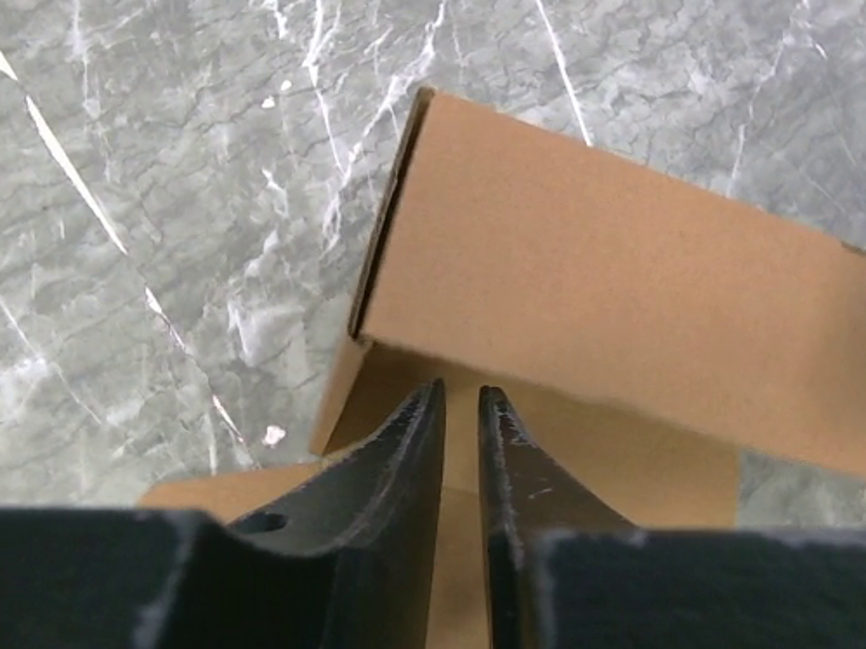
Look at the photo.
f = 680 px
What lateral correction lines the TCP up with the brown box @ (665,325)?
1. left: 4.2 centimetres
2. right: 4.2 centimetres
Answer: 2
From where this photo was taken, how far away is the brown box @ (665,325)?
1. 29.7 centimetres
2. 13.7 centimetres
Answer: 2
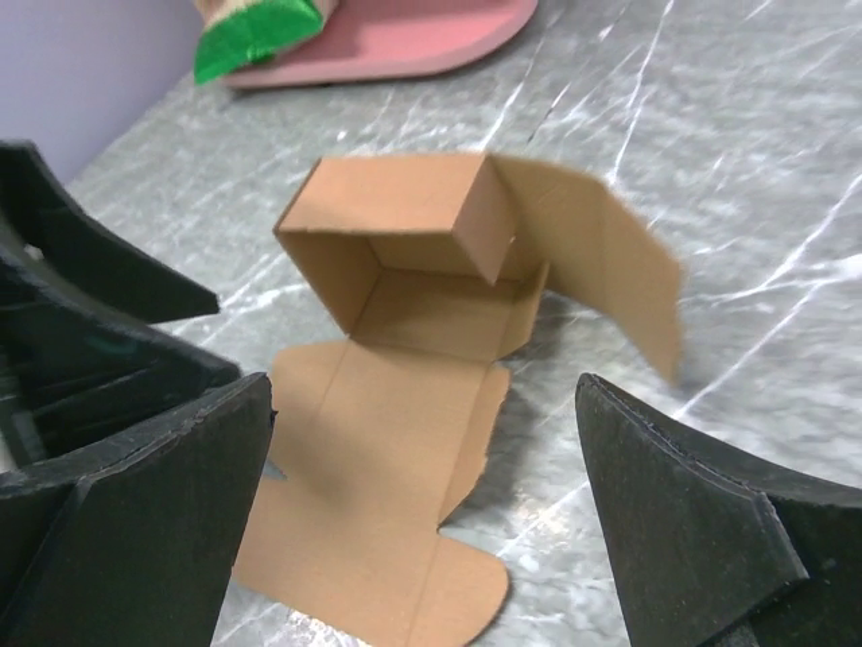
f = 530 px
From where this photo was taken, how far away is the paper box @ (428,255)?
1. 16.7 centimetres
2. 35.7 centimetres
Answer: 2
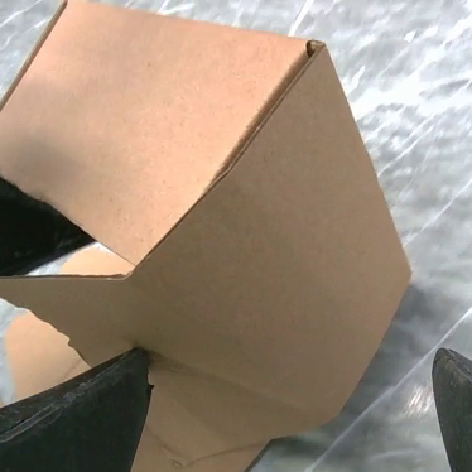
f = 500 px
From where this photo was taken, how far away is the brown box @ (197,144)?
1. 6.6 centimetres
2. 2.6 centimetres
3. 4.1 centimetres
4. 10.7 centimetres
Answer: 4
